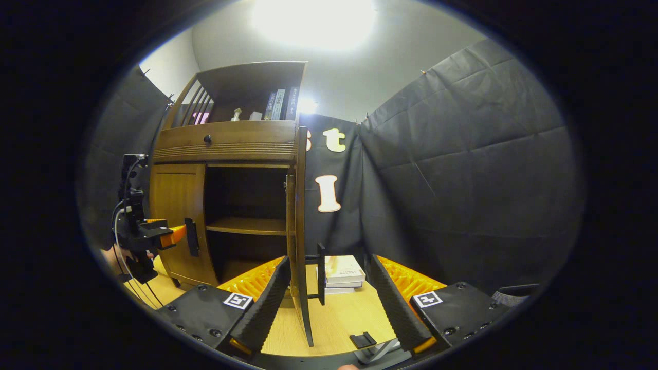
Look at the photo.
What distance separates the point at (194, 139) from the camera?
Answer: 392 mm
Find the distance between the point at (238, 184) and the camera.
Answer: 798 mm
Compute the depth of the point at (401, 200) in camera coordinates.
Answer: 894 mm
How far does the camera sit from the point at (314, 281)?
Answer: 706 mm
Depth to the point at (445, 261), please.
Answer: 545 mm
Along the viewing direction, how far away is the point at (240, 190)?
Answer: 801 mm
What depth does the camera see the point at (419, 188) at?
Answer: 754 mm
